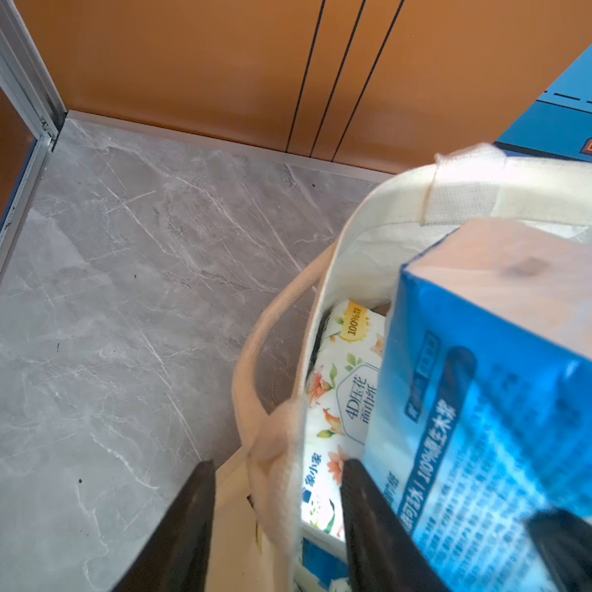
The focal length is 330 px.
The forward distance from the fingertips along the gripper's pointing direction to the floral pack at pixel 335,410 is 2.9 inches.
The horizontal offset in the image from the tool tip to the floral pack at pixel 335,410 is 1.2 inches to the right.
